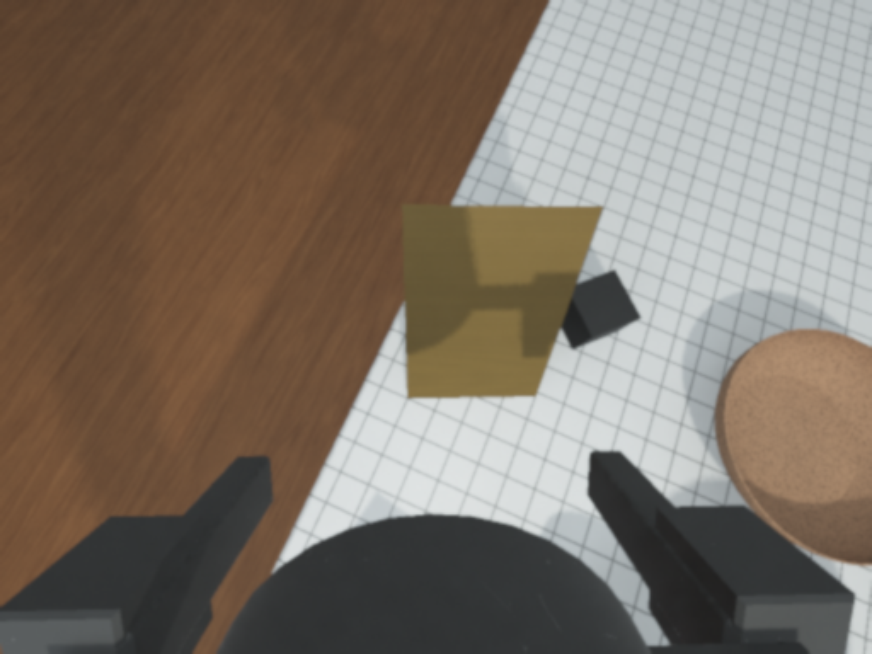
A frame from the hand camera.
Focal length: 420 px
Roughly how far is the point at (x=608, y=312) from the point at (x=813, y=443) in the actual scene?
5.7in

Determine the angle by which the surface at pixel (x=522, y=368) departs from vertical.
28 degrees

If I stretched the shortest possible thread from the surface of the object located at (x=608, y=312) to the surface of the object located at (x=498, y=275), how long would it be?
0.5in

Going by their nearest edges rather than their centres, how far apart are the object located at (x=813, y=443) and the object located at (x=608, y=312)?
2.2in

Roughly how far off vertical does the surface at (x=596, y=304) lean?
90 degrees

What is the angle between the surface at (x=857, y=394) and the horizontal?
37 degrees

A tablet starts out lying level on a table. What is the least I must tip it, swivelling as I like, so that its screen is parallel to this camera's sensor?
16 degrees

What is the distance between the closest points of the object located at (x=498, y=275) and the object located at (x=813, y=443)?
3.6in

